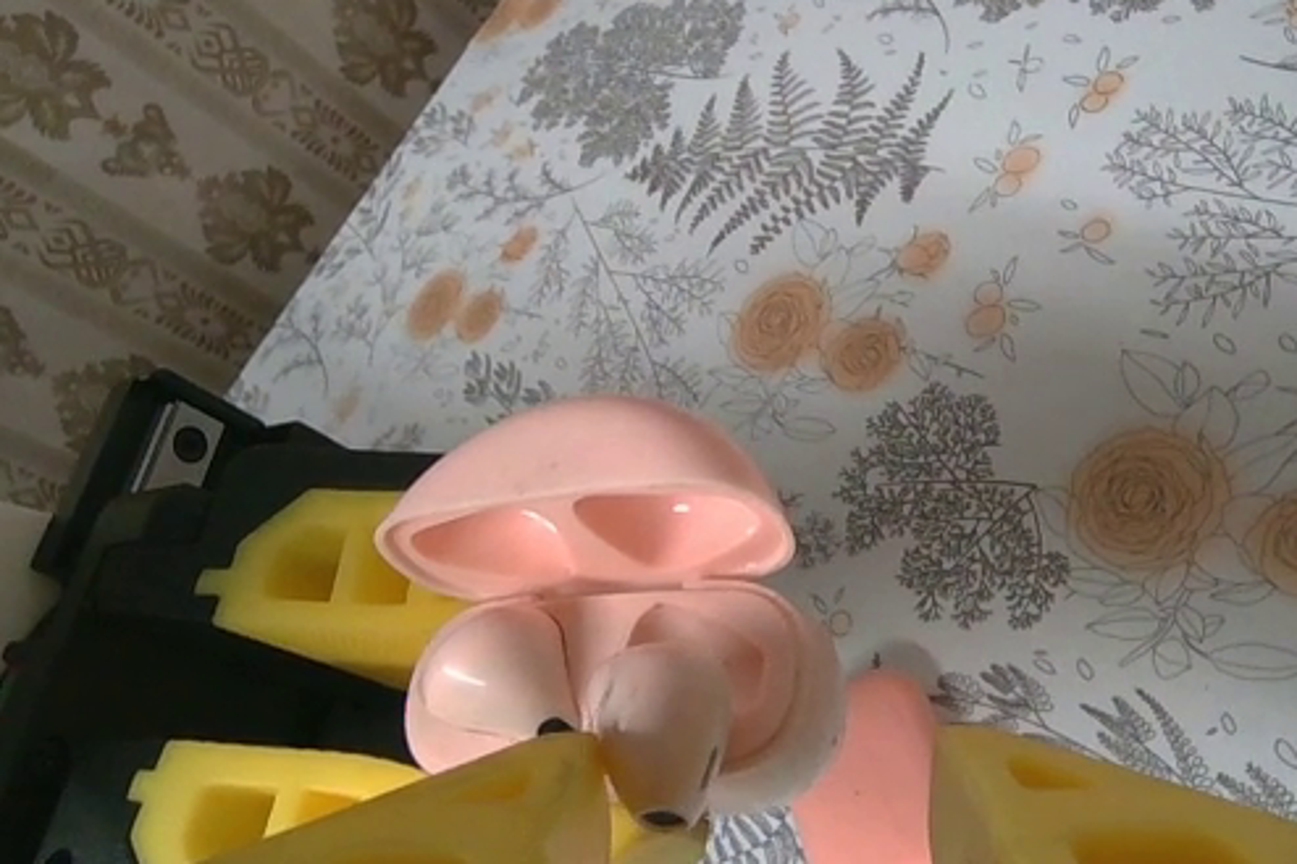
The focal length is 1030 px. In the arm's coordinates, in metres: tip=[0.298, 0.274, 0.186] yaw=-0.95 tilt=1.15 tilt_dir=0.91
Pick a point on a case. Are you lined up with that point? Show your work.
Case: at (586, 510)
Spot straight below the gripper: (771, 776)
Offset right in the image ≈ -0.014 m
Offset up in the image ≈ 0.026 m
Image right, in the arm's axes = (cos(yaw), sin(yaw)) = (cos(-0.95), sin(-0.95)) = (0.582, -0.813)
Image up, in the arm's axes = (-sin(yaw), cos(yaw)) = (0.813, 0.582)
Move = offset right × image right + offset up × image up = -0.014 × (0.582, -0.813) + 0.026 × (0.813, 0.582) = (0.013, 0.027) m
New position = tip + move = (0.298, 0.274) + (0.013, 0.027) = (0.311, 0.301) m
Length of the move = √(0.013² + 0.027²) = 0.030 m
Lined up (within 0.02 m)? 0.030 ≥ 0.02, so no
